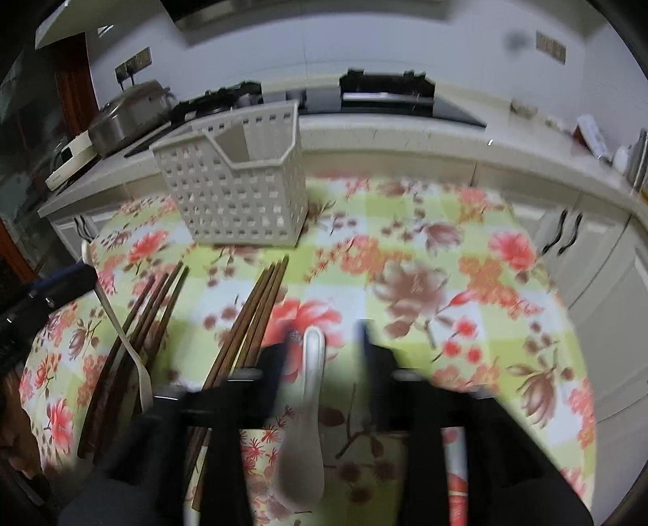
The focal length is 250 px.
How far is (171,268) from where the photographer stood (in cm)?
27.7

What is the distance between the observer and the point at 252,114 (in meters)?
0.236

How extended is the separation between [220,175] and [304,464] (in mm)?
256

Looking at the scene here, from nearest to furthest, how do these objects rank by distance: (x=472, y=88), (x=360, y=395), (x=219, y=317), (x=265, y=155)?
1. (x=360, y=395)
2. (x=219, y=317)
3. (x=265, y=155)
4. (x=472, y=88)

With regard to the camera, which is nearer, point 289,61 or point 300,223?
point 300,223

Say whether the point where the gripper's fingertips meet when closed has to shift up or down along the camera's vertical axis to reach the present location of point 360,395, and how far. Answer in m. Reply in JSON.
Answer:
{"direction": "down", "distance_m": 0.059}

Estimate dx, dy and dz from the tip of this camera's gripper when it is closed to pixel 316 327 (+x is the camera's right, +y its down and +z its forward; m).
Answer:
(-0.009, 0.015, 0.082)

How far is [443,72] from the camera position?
1.989 ft

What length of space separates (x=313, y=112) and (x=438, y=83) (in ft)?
2.104

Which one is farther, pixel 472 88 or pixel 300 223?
pixel 472 88

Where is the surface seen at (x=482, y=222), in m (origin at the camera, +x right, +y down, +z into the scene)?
(0.221, -0.064, 0.296)

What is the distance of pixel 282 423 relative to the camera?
0.155m

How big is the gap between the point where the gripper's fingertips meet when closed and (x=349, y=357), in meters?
0.073

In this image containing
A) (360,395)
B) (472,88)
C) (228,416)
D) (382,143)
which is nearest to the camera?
(228,416)

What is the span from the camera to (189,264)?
0.280m

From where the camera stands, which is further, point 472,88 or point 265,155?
point 472,88

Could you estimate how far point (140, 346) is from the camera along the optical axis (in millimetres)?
200

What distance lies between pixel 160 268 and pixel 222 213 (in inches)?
4.96

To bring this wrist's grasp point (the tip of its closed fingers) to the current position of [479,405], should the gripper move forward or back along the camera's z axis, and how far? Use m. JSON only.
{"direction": "back", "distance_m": 0.071}

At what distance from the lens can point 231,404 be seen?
0.214 feet

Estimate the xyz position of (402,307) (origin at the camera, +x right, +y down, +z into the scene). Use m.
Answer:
(0.070, 0.036, 0.218)

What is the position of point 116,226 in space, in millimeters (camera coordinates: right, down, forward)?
(-442, -88, 385)

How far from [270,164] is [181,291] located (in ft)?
0.565

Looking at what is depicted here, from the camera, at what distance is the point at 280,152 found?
0.877 ft

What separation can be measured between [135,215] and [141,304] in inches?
11.03

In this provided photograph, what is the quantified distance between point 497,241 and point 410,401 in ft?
0.966

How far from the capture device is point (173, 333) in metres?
0.212
